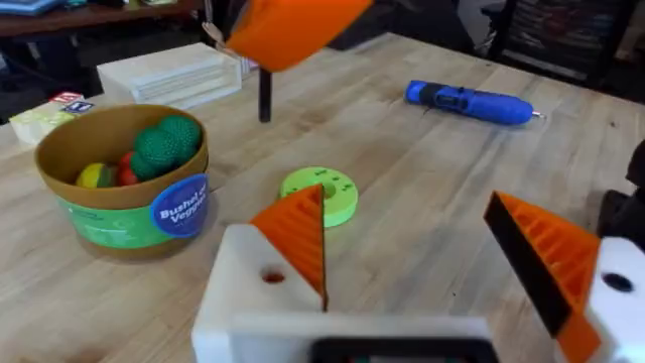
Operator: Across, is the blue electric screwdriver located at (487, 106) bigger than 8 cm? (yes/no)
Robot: no
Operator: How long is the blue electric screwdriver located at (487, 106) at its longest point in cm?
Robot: around 24.5 cm
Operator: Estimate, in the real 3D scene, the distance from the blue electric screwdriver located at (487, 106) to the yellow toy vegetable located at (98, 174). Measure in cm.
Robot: around 56.6 cm
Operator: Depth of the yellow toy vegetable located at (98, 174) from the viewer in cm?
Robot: around 34.1 cm
